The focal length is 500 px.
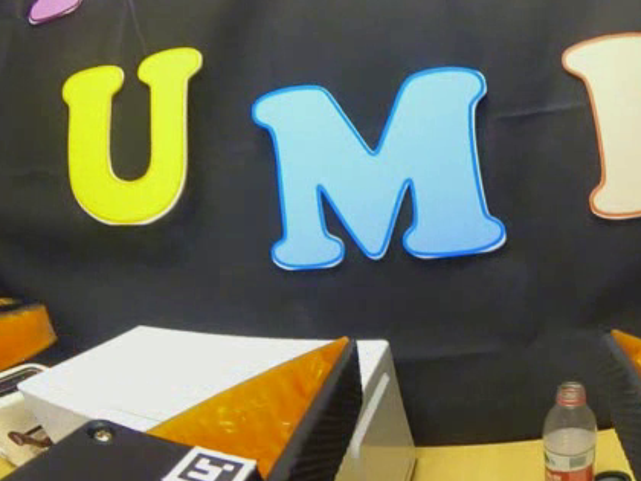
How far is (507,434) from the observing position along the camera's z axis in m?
0.685

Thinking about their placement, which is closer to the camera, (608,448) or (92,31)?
(608,448)

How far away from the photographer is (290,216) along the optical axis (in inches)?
28.99

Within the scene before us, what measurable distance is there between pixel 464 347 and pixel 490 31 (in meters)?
0.535

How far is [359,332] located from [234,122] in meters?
0.403

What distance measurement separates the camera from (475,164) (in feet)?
2.143

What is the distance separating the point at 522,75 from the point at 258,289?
54.4cm

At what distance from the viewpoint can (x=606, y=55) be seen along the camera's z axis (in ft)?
1.884

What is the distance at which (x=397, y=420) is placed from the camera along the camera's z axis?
599mm

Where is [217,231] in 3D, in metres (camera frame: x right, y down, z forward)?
(-0.165, -0.011, 0.772)

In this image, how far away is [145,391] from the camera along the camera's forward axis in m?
0.522

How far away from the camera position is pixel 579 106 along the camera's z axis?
0.601 metres

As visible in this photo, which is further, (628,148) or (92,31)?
(92,31)

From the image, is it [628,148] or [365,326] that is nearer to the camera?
[628,148]

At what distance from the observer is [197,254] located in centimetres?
78.8

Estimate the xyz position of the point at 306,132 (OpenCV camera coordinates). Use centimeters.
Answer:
(-2.4, -17.8, 71.0)

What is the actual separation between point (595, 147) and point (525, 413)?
476mm

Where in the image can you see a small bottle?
(570,442)
